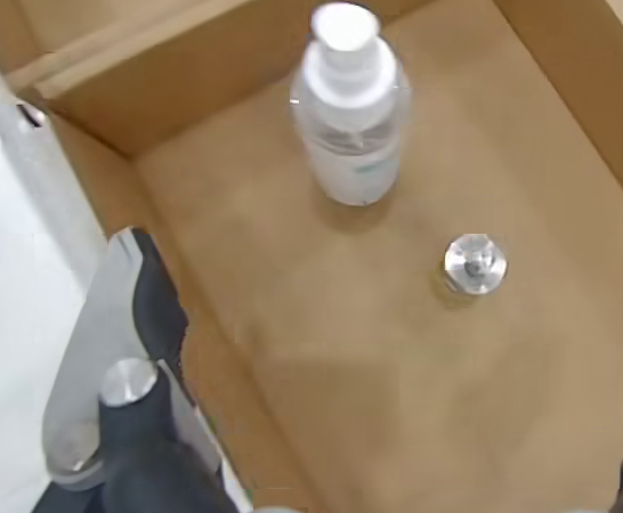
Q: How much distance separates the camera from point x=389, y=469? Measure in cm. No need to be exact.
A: 25
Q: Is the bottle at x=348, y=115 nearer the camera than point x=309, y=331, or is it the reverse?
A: bottle at x=348, y=115
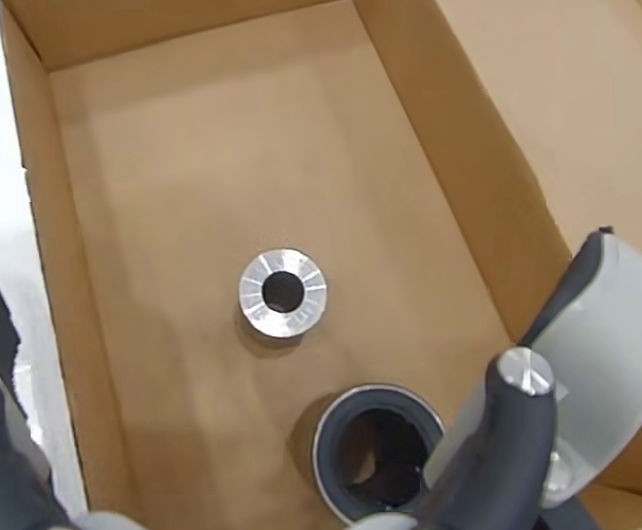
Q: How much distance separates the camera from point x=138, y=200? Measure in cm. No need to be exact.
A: 27
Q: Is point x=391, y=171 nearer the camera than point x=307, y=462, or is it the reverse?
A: point x=307, y=462
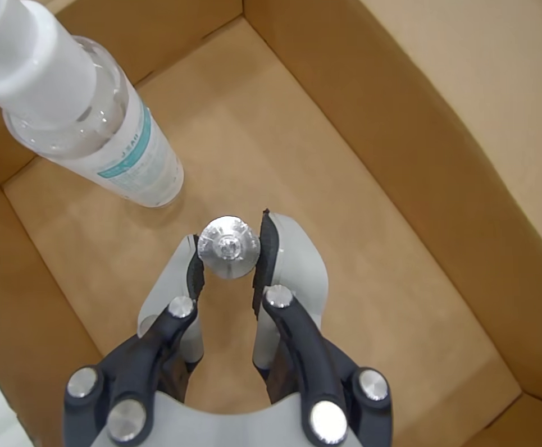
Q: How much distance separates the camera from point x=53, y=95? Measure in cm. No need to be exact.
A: 6
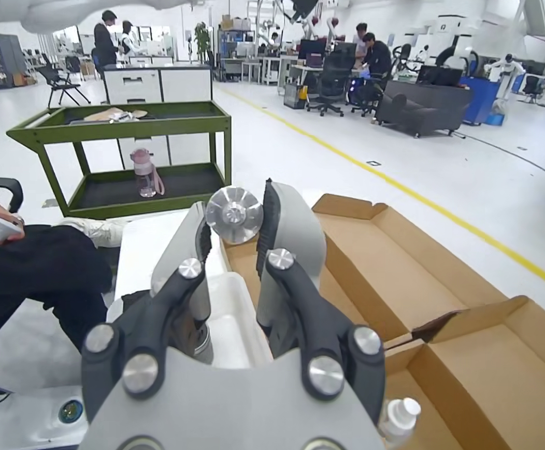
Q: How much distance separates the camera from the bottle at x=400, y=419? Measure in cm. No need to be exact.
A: 24
